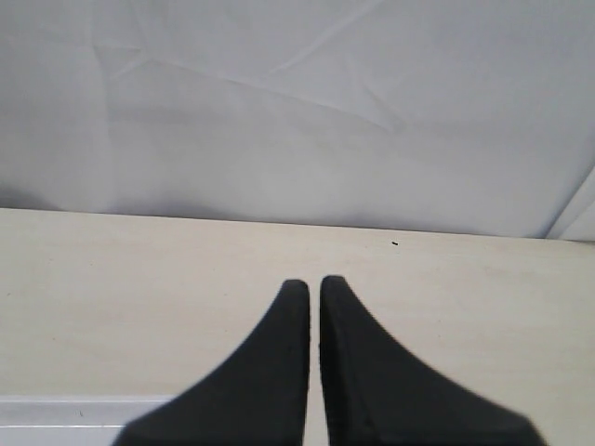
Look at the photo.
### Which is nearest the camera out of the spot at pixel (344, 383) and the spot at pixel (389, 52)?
The spot at pixel (344, 383)

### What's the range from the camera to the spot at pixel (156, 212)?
~53.4 centimeters

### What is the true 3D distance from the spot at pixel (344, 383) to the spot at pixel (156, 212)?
~49.5 centimeters

